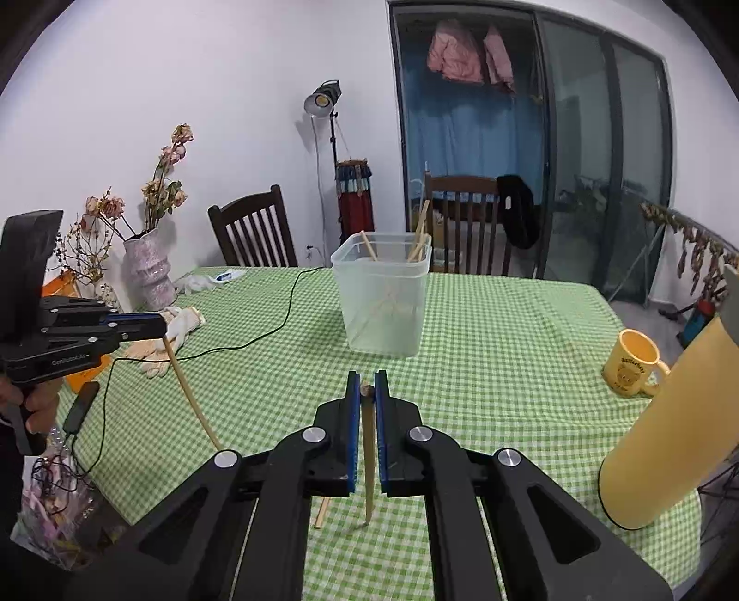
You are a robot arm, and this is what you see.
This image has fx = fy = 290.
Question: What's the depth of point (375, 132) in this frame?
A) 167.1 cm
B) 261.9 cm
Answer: A

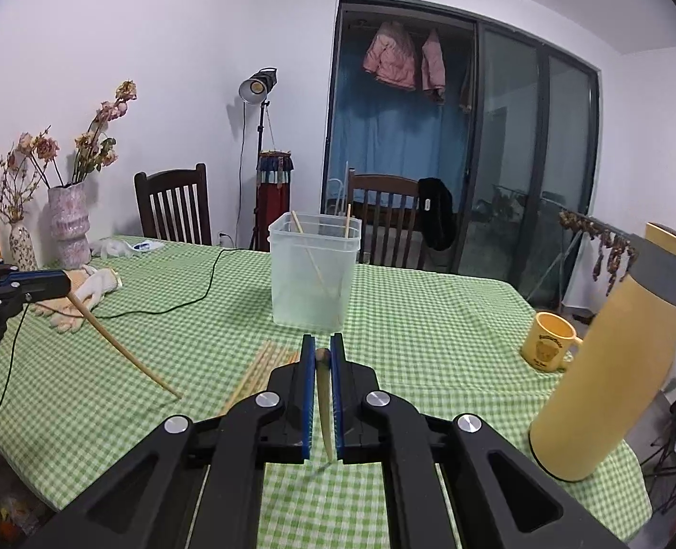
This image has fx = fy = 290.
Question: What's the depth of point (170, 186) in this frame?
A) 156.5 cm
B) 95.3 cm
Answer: B

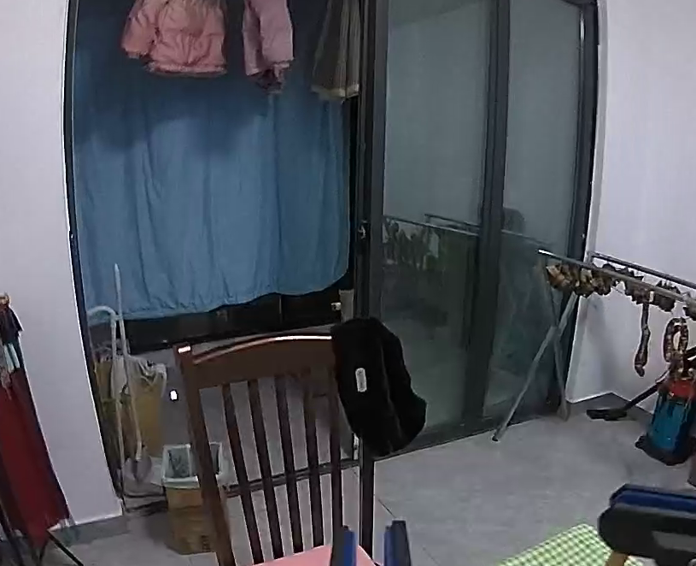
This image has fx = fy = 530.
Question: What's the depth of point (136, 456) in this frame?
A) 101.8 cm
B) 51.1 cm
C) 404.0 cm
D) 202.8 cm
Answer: D

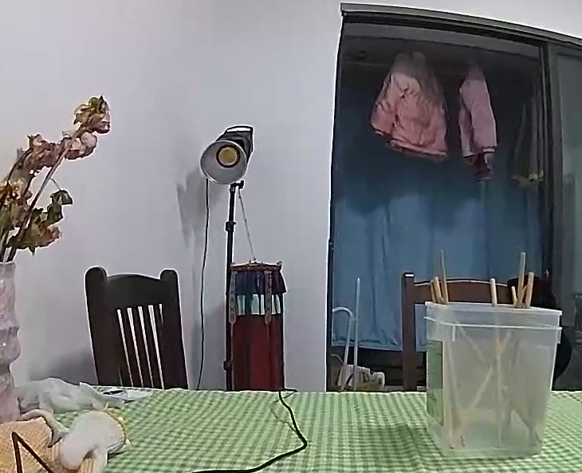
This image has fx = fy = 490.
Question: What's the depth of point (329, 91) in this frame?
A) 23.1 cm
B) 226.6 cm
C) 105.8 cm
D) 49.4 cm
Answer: B

